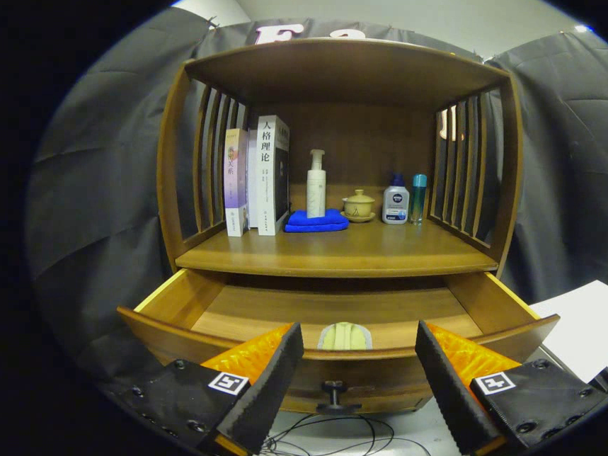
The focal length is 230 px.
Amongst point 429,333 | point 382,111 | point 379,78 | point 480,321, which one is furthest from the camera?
point 382,111

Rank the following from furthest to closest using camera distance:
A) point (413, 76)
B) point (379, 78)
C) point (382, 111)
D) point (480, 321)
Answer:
1. point (382, 111)
2. point (379, 78)
3. point (413, 76)
4. point (480, 321)

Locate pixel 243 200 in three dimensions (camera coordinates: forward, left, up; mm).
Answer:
(472, 128, 64)

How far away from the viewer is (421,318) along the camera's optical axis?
32.1 cm

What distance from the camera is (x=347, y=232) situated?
1.547 feet

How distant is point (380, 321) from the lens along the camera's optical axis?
33.3 centimetres

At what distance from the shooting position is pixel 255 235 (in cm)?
46.7

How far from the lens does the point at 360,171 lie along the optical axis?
23.50 inches

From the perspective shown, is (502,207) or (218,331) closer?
(502,207)

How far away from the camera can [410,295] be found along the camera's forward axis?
15.41 inches

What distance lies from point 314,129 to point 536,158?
0.976 meters

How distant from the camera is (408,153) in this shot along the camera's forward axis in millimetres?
563

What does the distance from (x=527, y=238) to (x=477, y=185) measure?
694 millimetres

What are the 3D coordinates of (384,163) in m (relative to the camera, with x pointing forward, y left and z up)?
(0.581, -0.211, 0.205)

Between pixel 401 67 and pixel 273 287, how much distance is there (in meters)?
0.537

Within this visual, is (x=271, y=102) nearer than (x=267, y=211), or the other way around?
(x=267, y=211)

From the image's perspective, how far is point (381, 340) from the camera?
29.0cm

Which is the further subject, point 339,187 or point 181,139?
point 181,139

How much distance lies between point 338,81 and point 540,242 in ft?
3.329

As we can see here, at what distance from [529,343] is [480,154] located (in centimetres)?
37.0

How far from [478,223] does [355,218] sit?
0.915 feet

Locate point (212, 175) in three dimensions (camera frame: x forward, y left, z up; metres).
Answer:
(0.453, 0.198, 0.122)

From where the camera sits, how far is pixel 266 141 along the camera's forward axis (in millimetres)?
413
